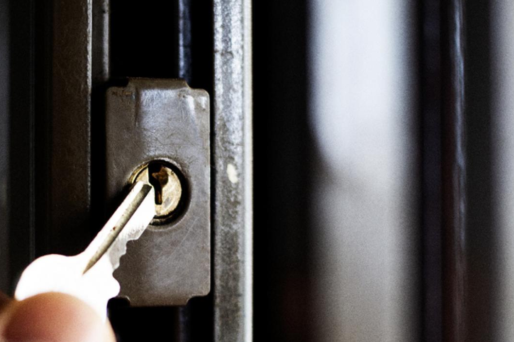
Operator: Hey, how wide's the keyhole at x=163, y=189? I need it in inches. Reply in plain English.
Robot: In reality, the keyhole at x=163, y=189 is 0.7 in wide.
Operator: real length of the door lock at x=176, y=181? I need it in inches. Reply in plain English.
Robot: A ruler laid along the door lock at x=176, y=181 would read about 2.4 in.
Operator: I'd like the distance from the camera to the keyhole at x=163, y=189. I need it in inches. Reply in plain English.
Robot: The camera sees the keyhole at x=163, y=189 at a depth of 10.1 in.
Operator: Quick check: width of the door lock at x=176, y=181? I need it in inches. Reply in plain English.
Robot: The true width of the door lock at x=176, y=181 is 1.1 in.
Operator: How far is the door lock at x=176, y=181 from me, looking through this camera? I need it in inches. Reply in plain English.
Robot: From the viewpoint of this photo, the door lock at x=176, y=181 is 10.2 in away.
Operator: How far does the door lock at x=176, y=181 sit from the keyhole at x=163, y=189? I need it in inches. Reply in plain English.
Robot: The keyhole at x=163, y=189 and the door lock at x=176, y=181 are 0.2 in apart.
